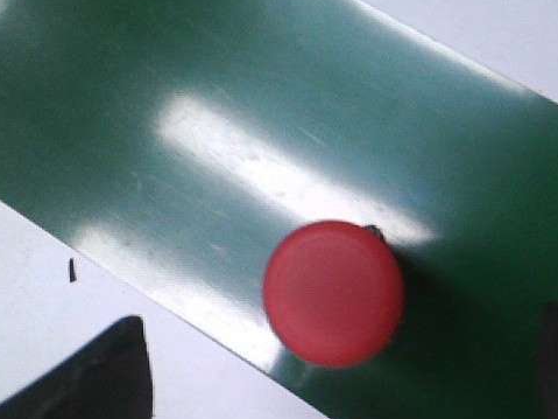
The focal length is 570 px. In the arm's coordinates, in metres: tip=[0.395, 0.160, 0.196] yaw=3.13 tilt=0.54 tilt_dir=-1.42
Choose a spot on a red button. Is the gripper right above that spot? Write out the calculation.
Red button: pixel (333, 292)
Going straight down, the gripper lands at: (362, 346)
Gap right in the picture ≈ -0.007 m
Gap up in the picture ≈ 0.014 m
Picture right, in the arm's axes = (cos(yaw), sin(yaw)) = (cos(3.13), sin(3.13)) = (-1.000, 0.012)
Picture up, in the arm's axes = (-sin(yaw), cos(yaw)) = (-0.012, -1.000)
Move = gap right · picture right + gap up · picture up = -0.007 · (-1.000, 0.012) + 0.014 · (-0.012, -1.000) = (0.007, -0.014) m
Target = tip + move = (0.395, 0.160) + (0.007, -0.014) = (0.402, 0.146) m
Length of the move = √(0.007² + (-0.014)²) = 0.016 m
Lined up (within 0.02 m)? 0.016 < 0.02, so yes
